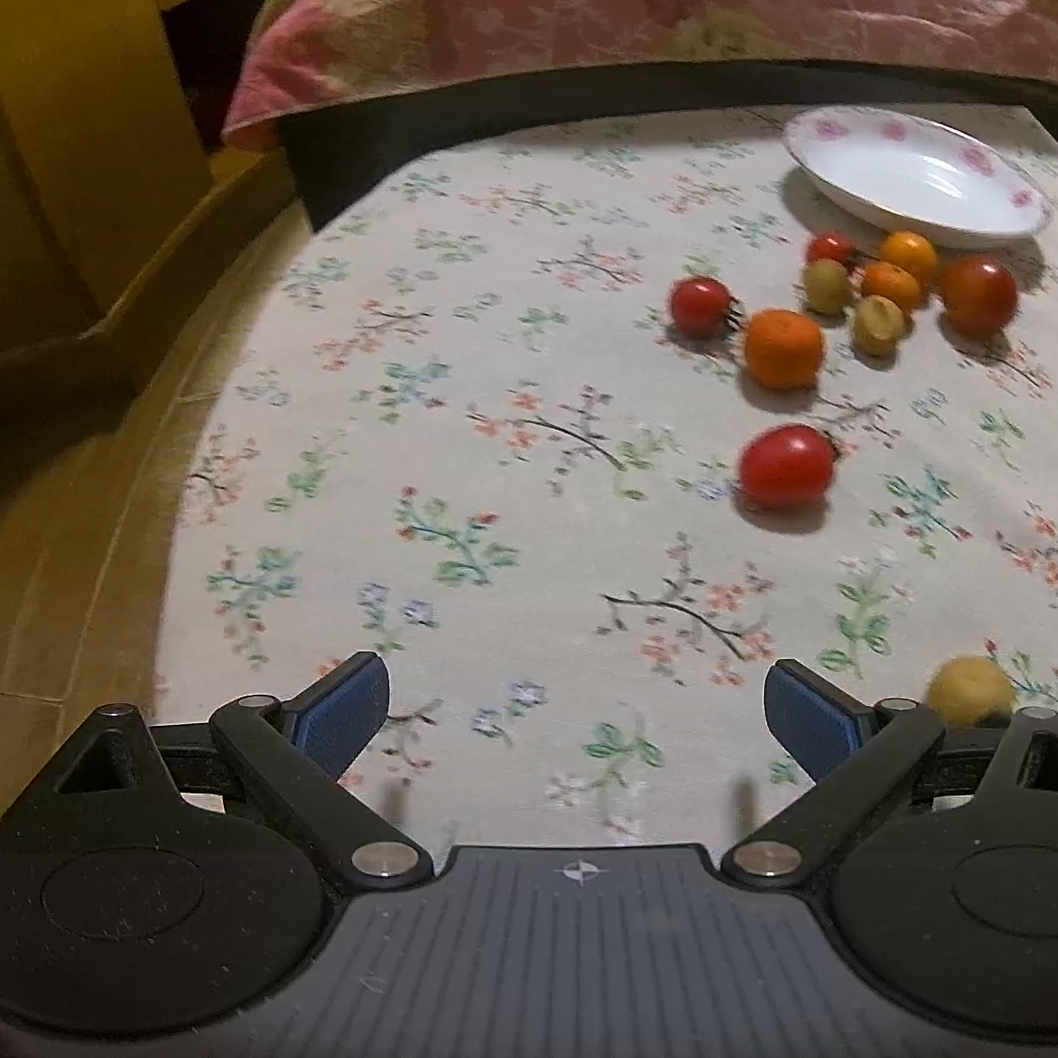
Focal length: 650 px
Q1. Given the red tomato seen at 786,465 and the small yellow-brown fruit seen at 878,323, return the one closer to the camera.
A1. The red tomato.

